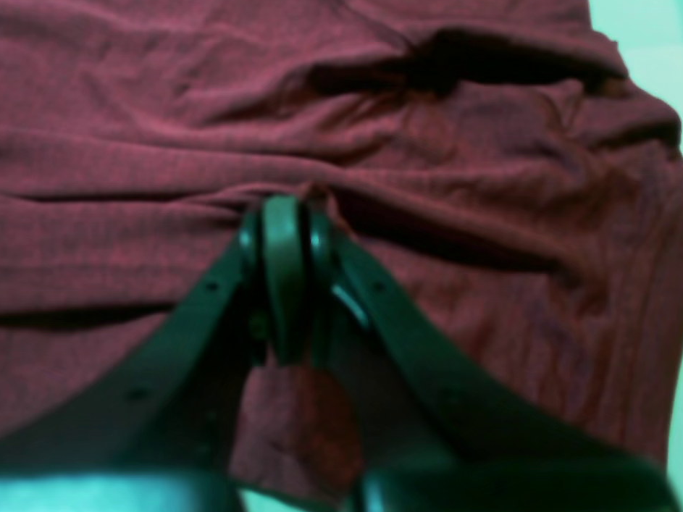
Now determine: the point at (337, 243) or the point at (573, 22), which is farther from the camera? Reply in plain English.
Answer: Comparing the point at (337, 243) with the point at (573, 22), the object at greater depth is the point at (573, 22).
Now determine: the point at (636, 150) or the point at (325, 488), which is farther from the camera? Reply in plain English.
Answer: Comparing the point at (636, 150) with the point at (325, 488), the object at greater depth is the point at (636, 150).
Now determine: the point at (101, 238) or the point at (622, 179), which is farther from the camera? Reply in plain English.
Answer: Comparing the point at (101, 238) with the point at (622, 179), the object at greater depth is the point at (622, 179).
